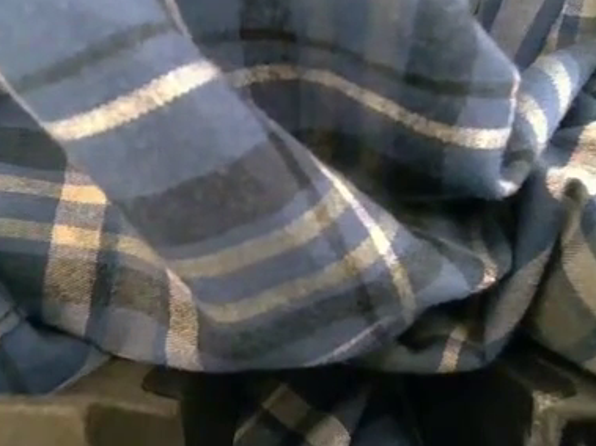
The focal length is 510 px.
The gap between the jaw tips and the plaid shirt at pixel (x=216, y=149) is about 6 centimetres.
